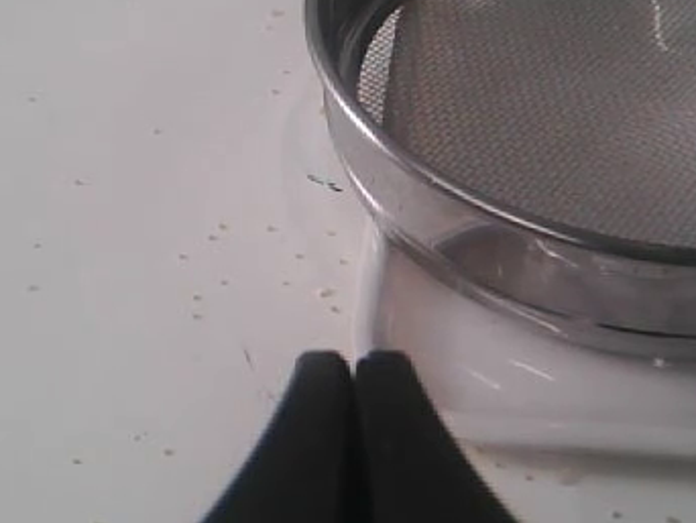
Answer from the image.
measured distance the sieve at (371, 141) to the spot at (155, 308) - 0.089 m.
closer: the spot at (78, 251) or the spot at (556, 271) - The spot at (556, 271).
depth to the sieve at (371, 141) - 0.260 m.
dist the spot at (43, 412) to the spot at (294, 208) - 0.098 m.
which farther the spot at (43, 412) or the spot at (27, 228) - The spot at (27, 228).
